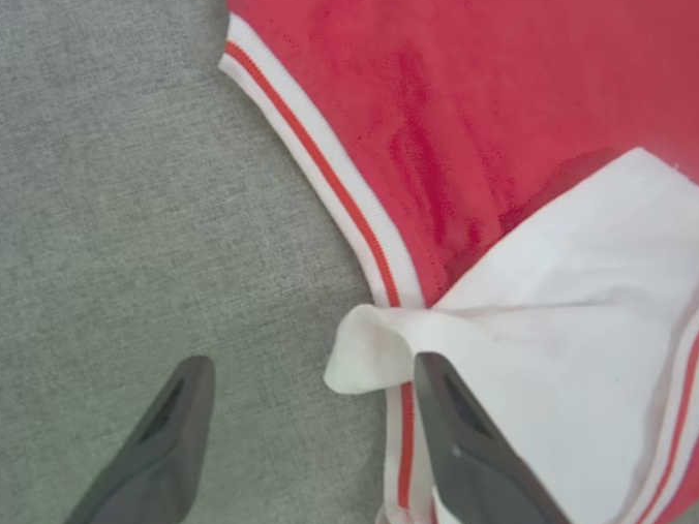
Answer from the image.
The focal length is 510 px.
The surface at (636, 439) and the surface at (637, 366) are 2.4 cm apart.
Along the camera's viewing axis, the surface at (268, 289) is 15.4 cm out.
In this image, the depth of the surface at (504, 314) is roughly 15.9 cm.
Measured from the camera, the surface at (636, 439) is 16.2 cm away.
